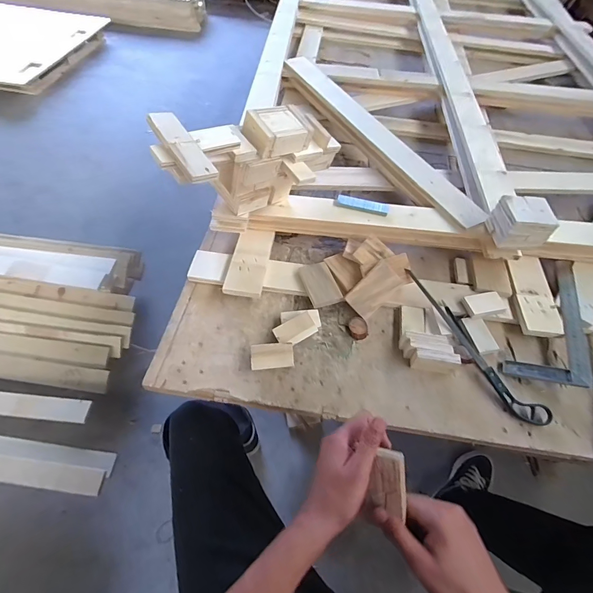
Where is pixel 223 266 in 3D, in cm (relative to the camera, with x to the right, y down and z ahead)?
(-14.6, -6.0, 71.0)

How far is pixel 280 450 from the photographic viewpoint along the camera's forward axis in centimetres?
116.6

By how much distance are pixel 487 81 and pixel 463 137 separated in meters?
0.513

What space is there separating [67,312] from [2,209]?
1.077 metres

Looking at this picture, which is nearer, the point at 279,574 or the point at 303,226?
the point at 279,574

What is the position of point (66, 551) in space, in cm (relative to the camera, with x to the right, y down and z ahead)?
(-65.6, 72.7, 101.1)

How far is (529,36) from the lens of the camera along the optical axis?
5.524 feet

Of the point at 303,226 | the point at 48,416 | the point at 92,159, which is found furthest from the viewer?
the point at 92,159

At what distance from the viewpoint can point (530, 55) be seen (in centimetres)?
139.0

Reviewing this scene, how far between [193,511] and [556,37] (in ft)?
7.287

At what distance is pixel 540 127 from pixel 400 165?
68.5cm

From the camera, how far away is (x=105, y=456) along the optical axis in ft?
3.349

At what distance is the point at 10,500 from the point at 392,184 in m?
1.419

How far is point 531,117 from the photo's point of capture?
1.141 metres

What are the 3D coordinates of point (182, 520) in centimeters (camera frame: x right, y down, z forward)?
(-17.9, 35.1, 55.4)

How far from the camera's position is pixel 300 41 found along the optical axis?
144.8 centimetres

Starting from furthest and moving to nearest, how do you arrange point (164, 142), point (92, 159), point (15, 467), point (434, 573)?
point (92, 159), point (15, 467), point (164, 142), point (434, 573)

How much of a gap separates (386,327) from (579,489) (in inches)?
36.90

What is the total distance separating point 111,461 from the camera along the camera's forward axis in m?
1.023

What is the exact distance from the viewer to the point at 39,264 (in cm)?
128.4

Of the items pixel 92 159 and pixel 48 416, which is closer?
pixel 48 416

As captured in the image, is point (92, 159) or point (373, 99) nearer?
point (373, 99)

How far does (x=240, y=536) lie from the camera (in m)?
0.548
